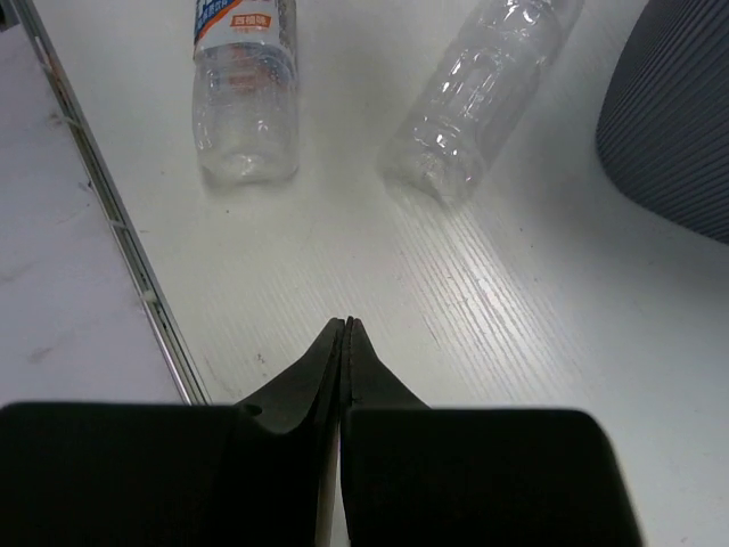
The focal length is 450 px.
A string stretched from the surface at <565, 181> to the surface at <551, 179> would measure 0.4 inches.
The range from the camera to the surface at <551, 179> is 12.4 inches.
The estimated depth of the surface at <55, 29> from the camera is 14.1 inches.
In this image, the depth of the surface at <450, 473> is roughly 1.2 inches.
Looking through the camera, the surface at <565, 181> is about 12.4 inches away.
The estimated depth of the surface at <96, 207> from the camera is 12.9 inches.
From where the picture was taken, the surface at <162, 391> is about 11.9 inches away.
